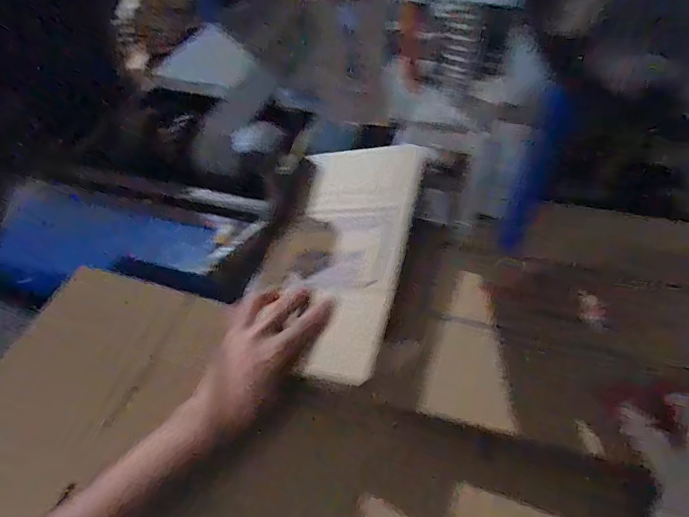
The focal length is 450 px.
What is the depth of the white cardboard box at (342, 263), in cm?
45.1
